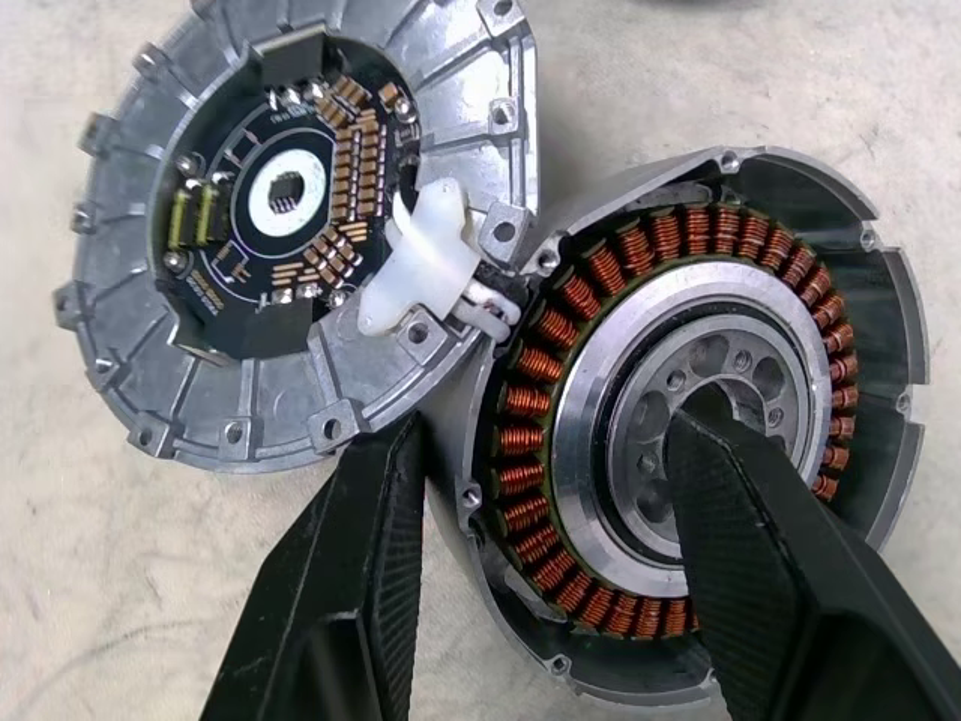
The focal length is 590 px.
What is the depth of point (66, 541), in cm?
12.7
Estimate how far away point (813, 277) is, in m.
0.105
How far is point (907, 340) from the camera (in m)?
0.111
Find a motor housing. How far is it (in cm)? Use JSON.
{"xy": [604, 394], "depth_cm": 9.3}
